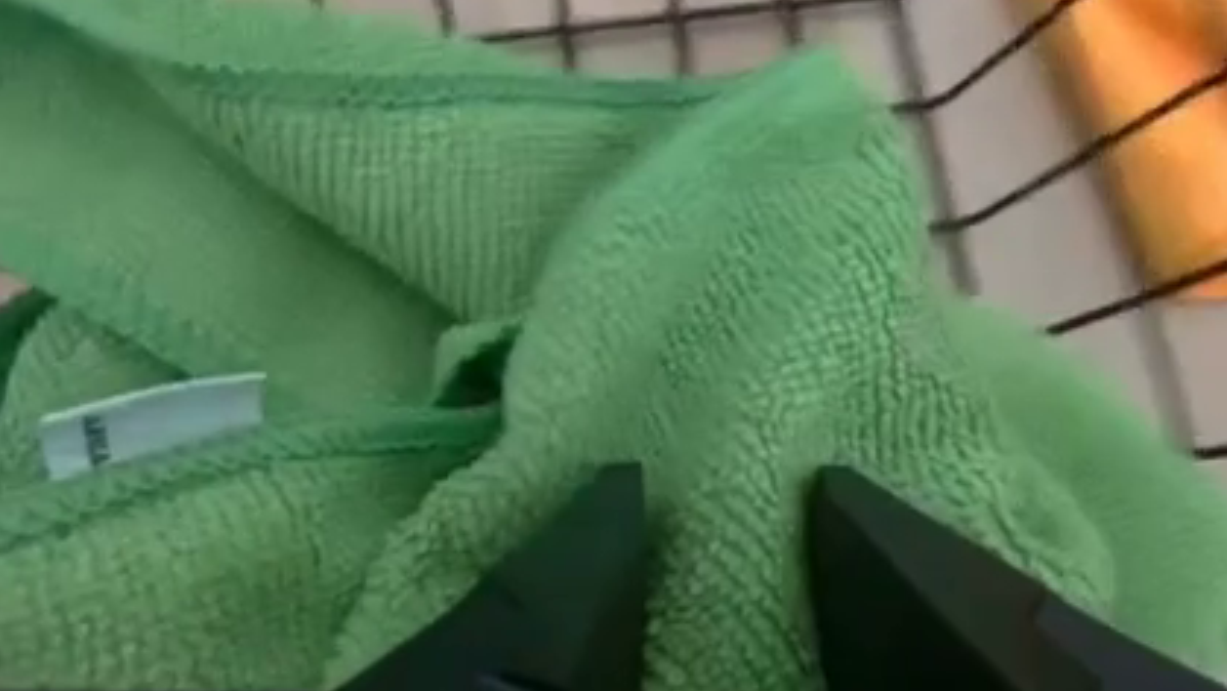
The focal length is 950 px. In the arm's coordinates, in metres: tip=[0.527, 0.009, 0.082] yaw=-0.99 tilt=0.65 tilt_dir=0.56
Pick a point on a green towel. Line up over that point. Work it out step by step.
Green towel: pixel (727, 437)
Spot straight below the gripper: (740, 497)
Offset right in the image ~ -0.003 m
Offset up in the image ~ 0.004 m
Image right, in the arm's axes = (cos(yaw), sin(yaw)) = (cos(-0.99), sin(-0.99)) = (0.549, -0.836)
Image up, in the arm's axes = (-sin(yaw), cos(yaw)) = (0.836, 0.549)
Move = offset right * image right + offset up * image up = -0.003 * (0.549, -0.836) + 0.004 * (0.836, 0.549) = (0.002, 0.005) m
Goal = tip + move = (0.527, 0.009) + (0.002, 0.005) = (0.529, 0.014) m
Length of the move = sqrt(0.002**2 + 0.005**2) = 0.005 m
Lined up before the move (within 0.02 m)? 0.005 < 0.02, so yes
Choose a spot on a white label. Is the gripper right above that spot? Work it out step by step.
White label: pixel (147, 426)
Spot straight below the gripper: (740, 497)
Offset right in the image ~ -0.070 m
Offset up in the image ~ 0.008 m
Image right, in the arm's axes = (cos(yaw), sin(yaw)) = (cos(-0.99), sin(-0.99)) = (0.549, -0.836)
Image up, in the arm's axes = (-sin(yaw), cos(yaw)) = (0.836, 0.549)
Move = offset right * image right + offset up * image up = -0.070 * (0.549, -0.836) + 0.008 * (0.836, 0.549) = (-0.032, 0.063) m
Goal = tip + move = (0.527, 0.009) + (-0.032, 0.063) = (0.495, 0.072) m
Length of the move = sqrt((-0.032)**2 + 0.063**2) = 0.071 m
Lined up (within 0.02 m)? 0.071 >= 0.02, so no
